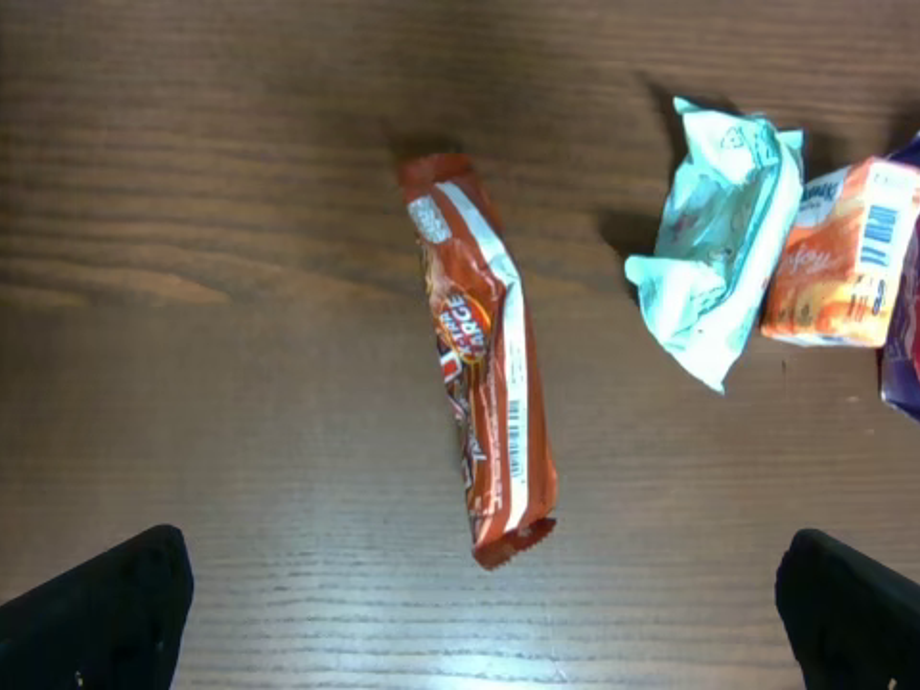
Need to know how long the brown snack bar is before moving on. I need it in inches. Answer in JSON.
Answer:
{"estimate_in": 7}
